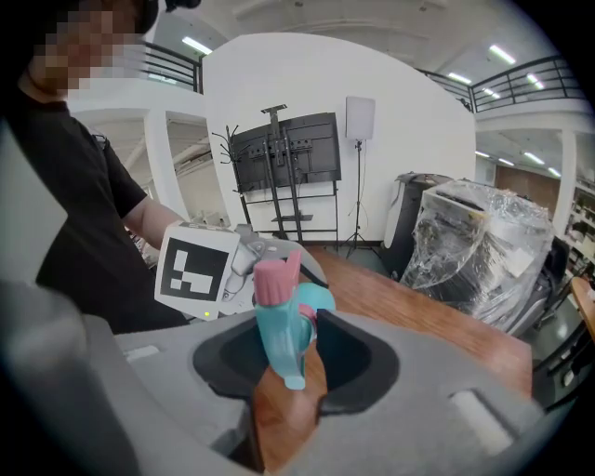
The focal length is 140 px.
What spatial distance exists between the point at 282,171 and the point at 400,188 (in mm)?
1173

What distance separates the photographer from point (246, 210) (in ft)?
5.28

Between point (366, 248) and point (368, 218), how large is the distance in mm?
413

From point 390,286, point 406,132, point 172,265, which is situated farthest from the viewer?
point 406,132

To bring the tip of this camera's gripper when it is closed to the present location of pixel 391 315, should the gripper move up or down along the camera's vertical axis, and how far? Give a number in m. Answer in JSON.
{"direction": "down", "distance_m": 0.162}

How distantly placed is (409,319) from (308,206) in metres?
1.47

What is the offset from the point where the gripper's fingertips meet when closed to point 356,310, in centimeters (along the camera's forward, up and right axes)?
(26.1, -15.5, 17.4)

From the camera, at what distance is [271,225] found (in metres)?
1.92

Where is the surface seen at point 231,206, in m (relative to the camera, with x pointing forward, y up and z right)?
(2.079, 0.509, -1.068)

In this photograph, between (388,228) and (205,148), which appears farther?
(205,148)

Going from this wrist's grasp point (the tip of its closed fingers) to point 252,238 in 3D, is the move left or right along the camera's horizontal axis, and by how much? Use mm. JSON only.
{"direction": "left", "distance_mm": 46}

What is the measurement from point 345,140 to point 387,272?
1.46 m

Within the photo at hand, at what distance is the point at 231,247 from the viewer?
114mm

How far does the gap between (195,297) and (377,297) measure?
46.4 centimetres

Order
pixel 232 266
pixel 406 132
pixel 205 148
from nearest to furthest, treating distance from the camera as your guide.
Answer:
pixel 232 266 < pixel 406 132 < pixel 205 148

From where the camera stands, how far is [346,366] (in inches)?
2.63

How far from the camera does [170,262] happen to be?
0.08 metres

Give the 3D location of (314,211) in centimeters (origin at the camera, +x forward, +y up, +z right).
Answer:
(164.3, 32.5, 18.4)

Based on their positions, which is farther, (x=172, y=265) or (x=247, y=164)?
(x=247, y=164)

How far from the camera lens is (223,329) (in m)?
0.06

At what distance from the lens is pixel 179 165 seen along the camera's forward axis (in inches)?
123.45

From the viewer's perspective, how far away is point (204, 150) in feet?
9.31

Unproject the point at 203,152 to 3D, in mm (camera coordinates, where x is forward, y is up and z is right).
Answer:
(2898, 2237, -2497)

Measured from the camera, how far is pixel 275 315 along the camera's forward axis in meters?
0.07

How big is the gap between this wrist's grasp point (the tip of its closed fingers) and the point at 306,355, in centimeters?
27.6

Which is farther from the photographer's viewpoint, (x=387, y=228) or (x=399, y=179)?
(x=387, y=228)

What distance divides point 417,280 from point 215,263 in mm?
803
